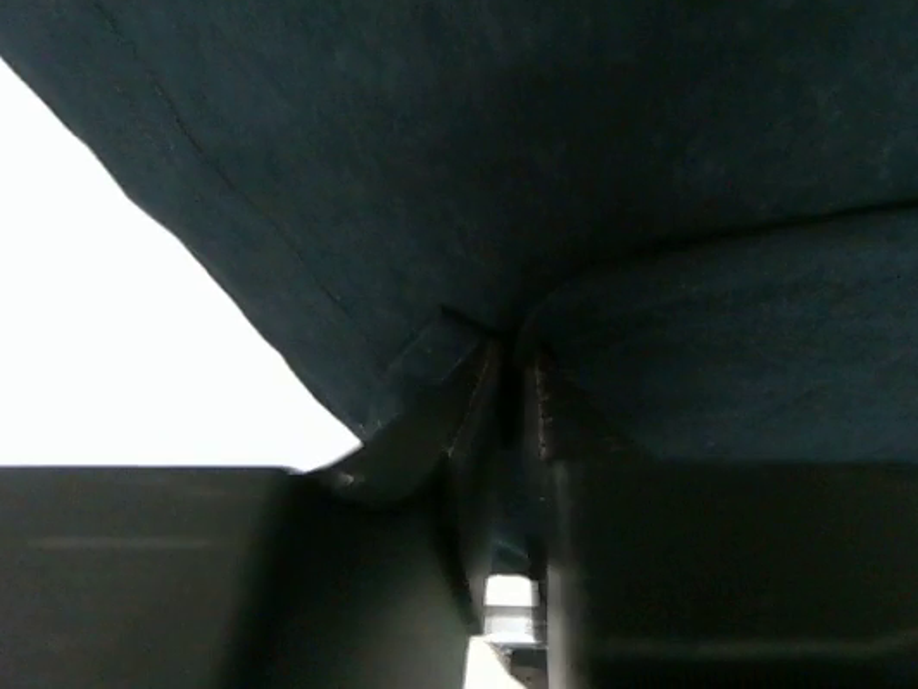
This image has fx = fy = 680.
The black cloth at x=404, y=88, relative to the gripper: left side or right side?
Left
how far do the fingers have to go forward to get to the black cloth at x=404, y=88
0.014 m
